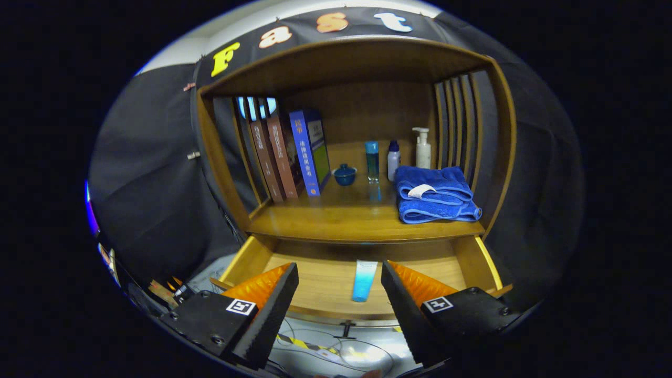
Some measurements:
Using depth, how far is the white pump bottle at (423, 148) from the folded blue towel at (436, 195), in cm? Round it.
21 centimetres

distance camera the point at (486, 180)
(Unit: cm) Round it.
24 centimetres

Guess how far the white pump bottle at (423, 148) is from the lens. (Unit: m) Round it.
0.44 metres

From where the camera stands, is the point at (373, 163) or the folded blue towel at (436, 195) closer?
the folded blue towel at (436, 195)

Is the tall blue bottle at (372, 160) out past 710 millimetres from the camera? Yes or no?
no

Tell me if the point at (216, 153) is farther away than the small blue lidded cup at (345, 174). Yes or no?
no

